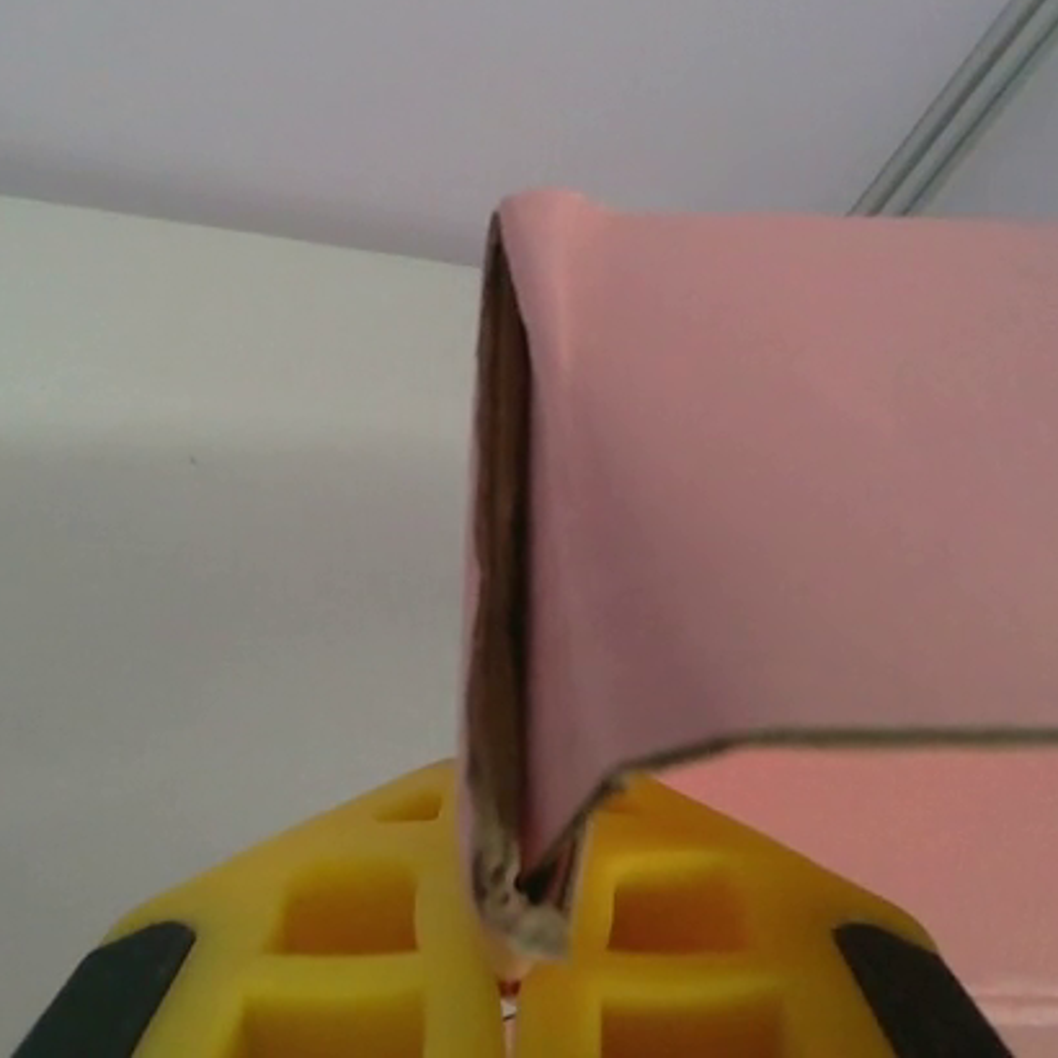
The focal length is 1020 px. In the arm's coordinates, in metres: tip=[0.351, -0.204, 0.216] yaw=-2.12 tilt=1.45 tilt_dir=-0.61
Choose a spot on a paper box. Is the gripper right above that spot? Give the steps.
Paper box: pixel (909, 491)
Where the gripper would land: (533, 814)
Offset right in the picture ≈ -0.001 m
Offset up in the picture ≈ -0.009 m (measured in the arm's xy plane; from this camera angle, the point appears above the landing spot)
Picture right, in the arm's axes = (cos(yaw), sin(yaw)) = (cos(-2.12), sin(-2.12)) = (-0.522, -0.853)
Picture up, in the arm's axes = (-sin(yaw), cos(yaw)) = (0.853, -0.522)
Move = offset right × picture right + offset up × picture up = -0.001 × (-0.522, -0.853) + (-0.009) × (0.853, -0.522) = (-0.007, 0.006) m
New position = tip + move = (0.351, -0.204) + (-0.007, 0.006) = (0.344, -0.198) m
Distance to move = √((-0.007)² + 0.006²) = 0.009 m
Lined up (within 0.02 m)? 0.009 < 0.02, so yes
